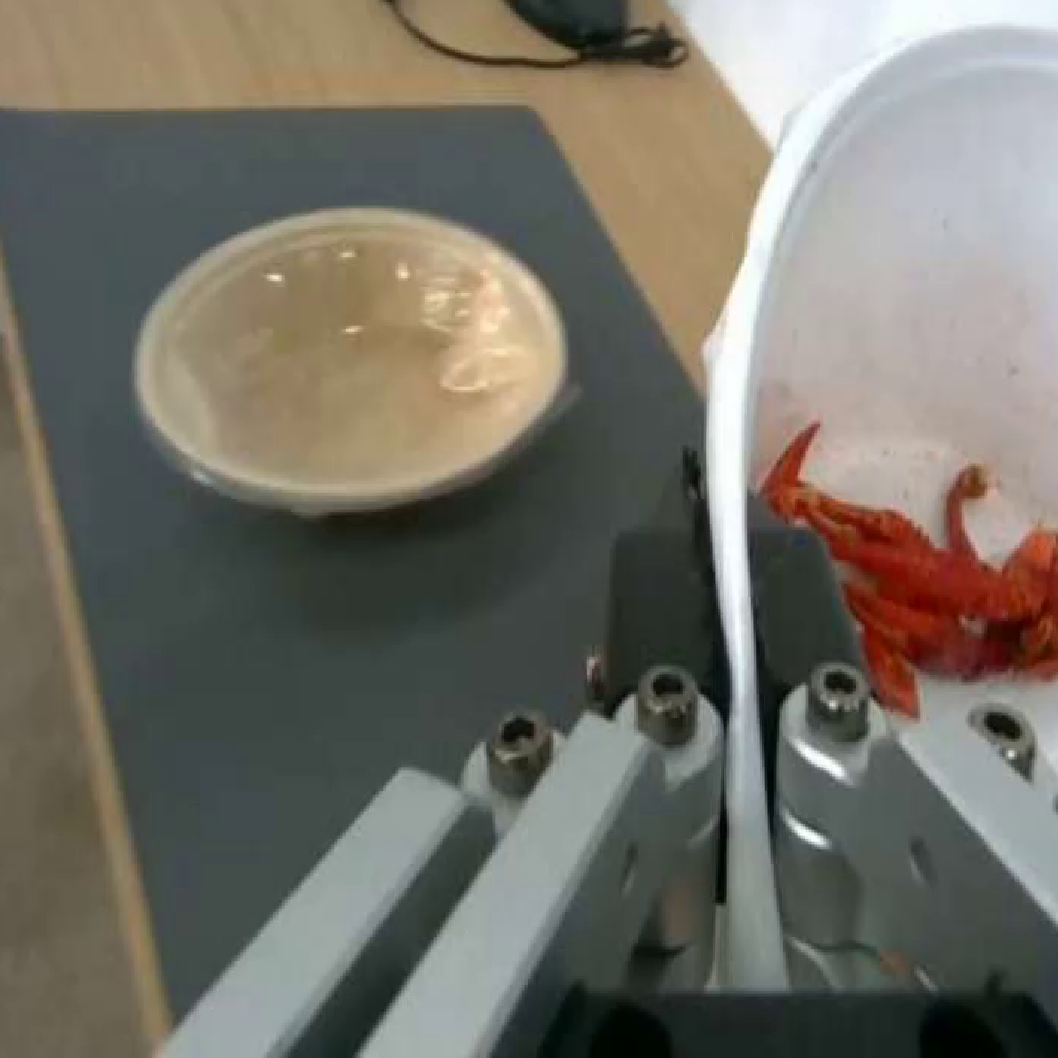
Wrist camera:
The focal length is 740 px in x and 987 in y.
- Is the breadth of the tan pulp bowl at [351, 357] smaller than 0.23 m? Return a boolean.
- true
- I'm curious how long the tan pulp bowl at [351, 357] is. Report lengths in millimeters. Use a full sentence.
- The length of the tan pulp bowl at [351, 357] is about 214 mm.
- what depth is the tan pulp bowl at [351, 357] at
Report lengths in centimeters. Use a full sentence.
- The tan pulp bowl at [351, 357] lies at roughly 42.6 cm from the camera.
